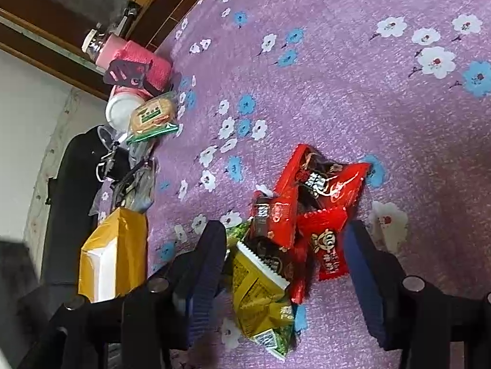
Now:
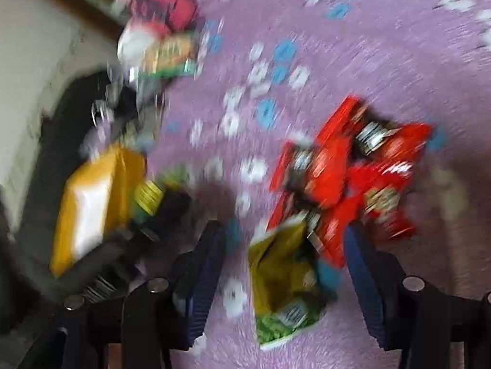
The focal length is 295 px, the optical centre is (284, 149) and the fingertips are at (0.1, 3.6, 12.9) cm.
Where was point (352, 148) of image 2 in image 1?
[302, 195]
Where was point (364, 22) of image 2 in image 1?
[311, 65]
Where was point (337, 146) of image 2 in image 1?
[290, 194]
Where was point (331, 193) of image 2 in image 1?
[287, 238]
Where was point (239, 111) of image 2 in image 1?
[214, 167]
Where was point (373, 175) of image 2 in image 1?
[320, 217]
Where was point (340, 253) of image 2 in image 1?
[300, 289]
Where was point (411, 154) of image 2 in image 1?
[353, 193]
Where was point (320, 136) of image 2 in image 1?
[278, 186]
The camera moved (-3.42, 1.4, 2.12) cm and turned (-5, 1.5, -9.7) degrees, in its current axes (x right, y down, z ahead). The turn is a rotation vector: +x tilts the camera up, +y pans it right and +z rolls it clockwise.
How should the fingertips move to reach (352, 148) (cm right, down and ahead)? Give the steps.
Match in image 1: (302, 195)
Lens distortion: small
Without the rotation = (302, 195) rotated by (5, -1.5, 9.7) degrees = (288, 171)
Disparity in x = 288 − 352 = -64 px
Pixels from centre = 288 − 284 = 4 px
Depth = (focal length × move right − pixels from centre × move ahead) / disparity = (295 × (-3.42) − 4 × 2.12) / (-64) = (-1008.9 − 8.48) / (-64) = -1017.38 / (-64) = 15.9 cm
Right of the camera = (x − centre x) × depth / focal length = (352 − 284) × 15.9 / 295 = 3.7 cm
Down from the camera = (y − centre y) × depth / focal length = (148 − 149) × 15.9 / 295 = -0.1 cm
Offset = (right, down, depth) − fingertips = (3.7, -0.1, 15.9) − (0.1, 3.6, 12.9) = (3.6, -3.7, 3.0) cm
Between the fingers? no
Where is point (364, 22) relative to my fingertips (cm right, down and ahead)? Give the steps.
Match in image 1: (311, 65)
Lens distortion: too large to triangulate
Depth ≈ 21.0 cm
Right of the camera ≈ 6.3 cm
Down from the camera ≈ -10.0 cm
Offset = (right, down, depth) − fingertips = (6.3, -10.0, 21.0) − (0.1, 3.6, 12.9) = (6.2, -13.6, 8.1) cm
Between the fingers? no
